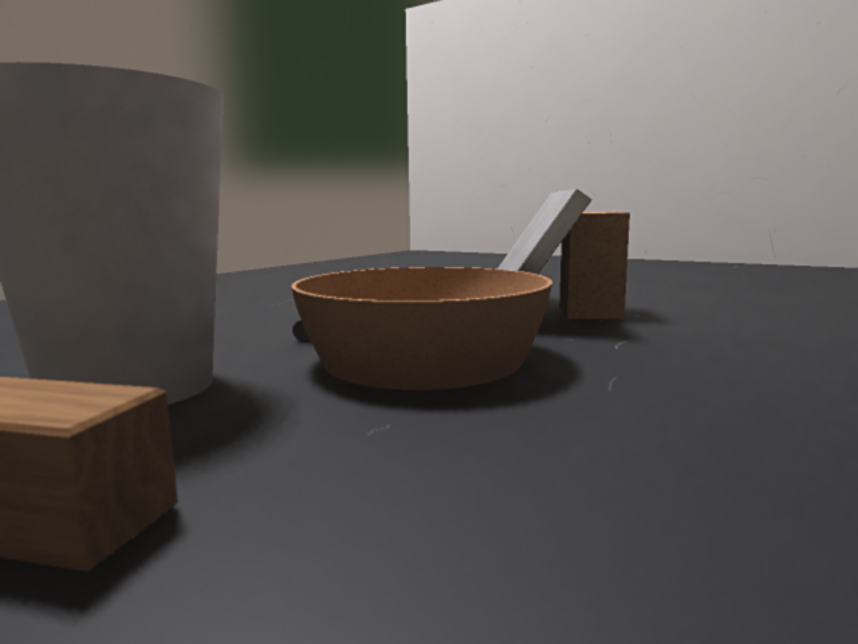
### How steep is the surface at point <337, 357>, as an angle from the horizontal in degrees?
67

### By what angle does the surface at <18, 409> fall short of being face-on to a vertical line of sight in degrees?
0

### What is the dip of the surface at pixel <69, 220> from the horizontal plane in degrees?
83

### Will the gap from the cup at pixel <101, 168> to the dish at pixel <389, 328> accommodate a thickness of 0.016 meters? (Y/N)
Y

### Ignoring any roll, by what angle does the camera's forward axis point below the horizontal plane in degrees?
11

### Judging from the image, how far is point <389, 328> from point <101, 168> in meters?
0.099

